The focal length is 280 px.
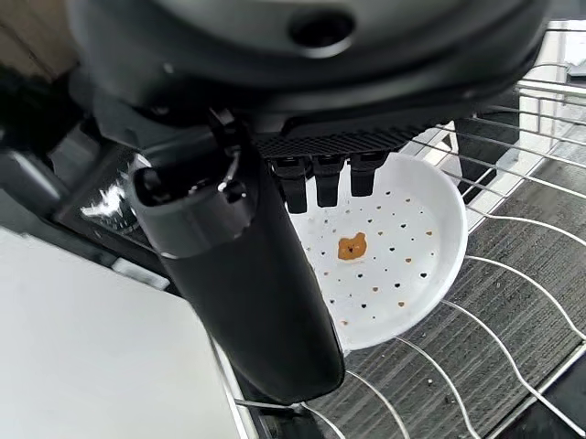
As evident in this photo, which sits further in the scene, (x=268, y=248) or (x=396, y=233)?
(x=396, y=233)

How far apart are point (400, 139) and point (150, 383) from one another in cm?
36.8

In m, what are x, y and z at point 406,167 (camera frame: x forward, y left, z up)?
(0.293, -0.121, 0.064)

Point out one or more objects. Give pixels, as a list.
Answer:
- plate (394, 256)

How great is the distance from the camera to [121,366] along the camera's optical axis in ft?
0.931

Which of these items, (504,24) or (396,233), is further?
(396,233)

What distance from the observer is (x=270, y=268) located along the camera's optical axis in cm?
6.2

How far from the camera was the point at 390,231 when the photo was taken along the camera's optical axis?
11.78 inches

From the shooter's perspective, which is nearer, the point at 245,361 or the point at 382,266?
the point at 245,361

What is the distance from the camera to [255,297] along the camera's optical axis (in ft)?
0.208

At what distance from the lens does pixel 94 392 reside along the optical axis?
0.283m

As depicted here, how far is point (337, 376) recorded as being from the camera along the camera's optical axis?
0.297 feet

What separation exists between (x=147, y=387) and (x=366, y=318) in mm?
261

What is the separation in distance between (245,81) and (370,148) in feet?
0.149

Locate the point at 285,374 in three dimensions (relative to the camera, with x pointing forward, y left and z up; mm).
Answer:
(79, 2, -43)

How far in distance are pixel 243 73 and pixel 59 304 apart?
0.275 m

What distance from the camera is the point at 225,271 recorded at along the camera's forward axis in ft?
0.191

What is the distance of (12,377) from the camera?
0.768ft
